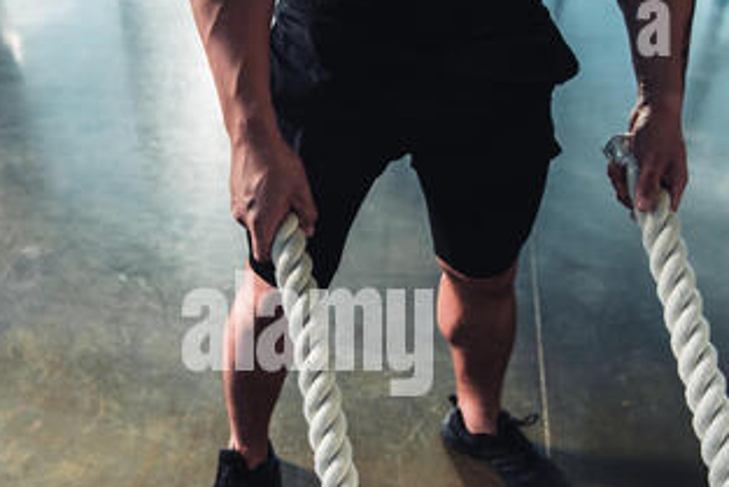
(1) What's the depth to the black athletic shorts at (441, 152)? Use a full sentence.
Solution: The black athletic shorts at (441, 152) sits 1.68 m from the camera.
